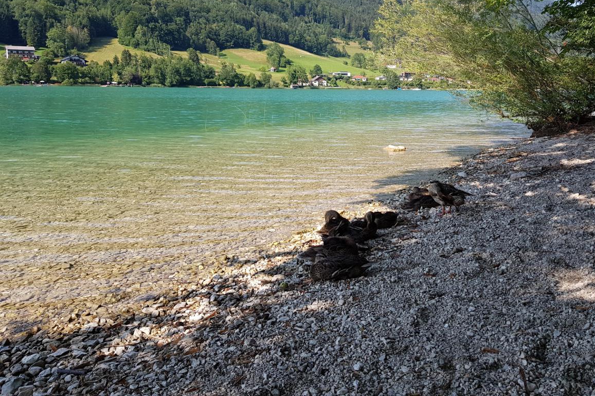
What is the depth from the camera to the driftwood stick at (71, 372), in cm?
436.3
